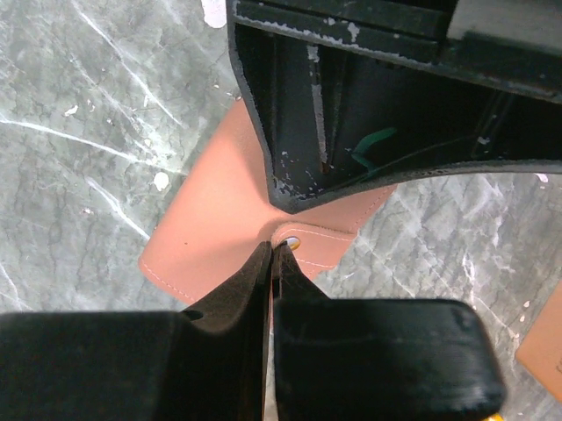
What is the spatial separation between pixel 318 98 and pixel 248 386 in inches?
2.54

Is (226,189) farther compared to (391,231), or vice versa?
(391,231)

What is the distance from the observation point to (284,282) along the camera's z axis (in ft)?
0.32

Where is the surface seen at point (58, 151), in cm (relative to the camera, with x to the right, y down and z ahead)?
(-10.2, -2.5, 15.2)

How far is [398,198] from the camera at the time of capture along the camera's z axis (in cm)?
17.9

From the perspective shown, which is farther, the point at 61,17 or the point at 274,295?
the point at 61,17

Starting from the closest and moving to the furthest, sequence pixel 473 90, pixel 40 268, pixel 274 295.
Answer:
pixel 473 90
pixel 274 295
pixel 40 268

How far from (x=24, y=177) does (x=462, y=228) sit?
0.719 feet

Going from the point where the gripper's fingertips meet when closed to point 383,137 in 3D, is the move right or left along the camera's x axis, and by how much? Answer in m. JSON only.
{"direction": "right", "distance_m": 0.029}

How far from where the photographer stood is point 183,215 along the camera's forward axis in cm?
14.7

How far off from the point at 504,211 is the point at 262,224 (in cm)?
13.6

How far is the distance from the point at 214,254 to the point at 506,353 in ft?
0.68

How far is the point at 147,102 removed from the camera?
149 mm

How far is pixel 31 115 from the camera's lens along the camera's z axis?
5.73 inches

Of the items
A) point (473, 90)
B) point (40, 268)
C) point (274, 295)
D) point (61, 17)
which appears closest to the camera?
point (473, 90)

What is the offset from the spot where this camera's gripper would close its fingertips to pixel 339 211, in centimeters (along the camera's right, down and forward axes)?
(2.6, -1.5, 0.2)

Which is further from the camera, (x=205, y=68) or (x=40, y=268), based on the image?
(x=40, y=268)

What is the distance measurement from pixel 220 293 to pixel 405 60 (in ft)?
0.23

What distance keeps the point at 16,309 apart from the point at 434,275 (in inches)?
8.84

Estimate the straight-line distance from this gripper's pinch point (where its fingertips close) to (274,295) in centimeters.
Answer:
5.6

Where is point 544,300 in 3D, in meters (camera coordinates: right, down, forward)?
(0.161, 0.058, 0.214)

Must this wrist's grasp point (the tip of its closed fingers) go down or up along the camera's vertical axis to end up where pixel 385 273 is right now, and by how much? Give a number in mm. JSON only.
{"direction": "down", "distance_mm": 20}

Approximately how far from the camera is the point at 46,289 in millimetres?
173

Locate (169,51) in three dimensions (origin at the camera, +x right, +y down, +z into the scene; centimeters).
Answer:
(-4.9, -6.6, 14.4)

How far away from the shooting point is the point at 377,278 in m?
0.19

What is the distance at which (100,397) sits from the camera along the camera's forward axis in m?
0.03

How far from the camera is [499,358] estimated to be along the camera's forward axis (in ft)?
0.74
